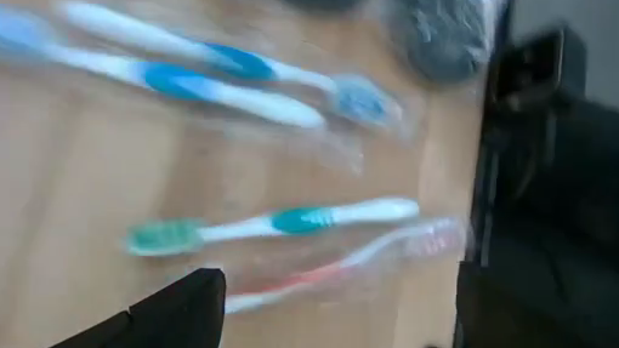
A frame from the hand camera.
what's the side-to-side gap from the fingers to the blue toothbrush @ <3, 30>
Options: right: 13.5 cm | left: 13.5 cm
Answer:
left: 13.5 cm
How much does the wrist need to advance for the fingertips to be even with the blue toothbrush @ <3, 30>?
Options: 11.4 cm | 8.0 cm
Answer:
8.0 cm
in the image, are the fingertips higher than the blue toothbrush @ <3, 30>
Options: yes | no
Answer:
no
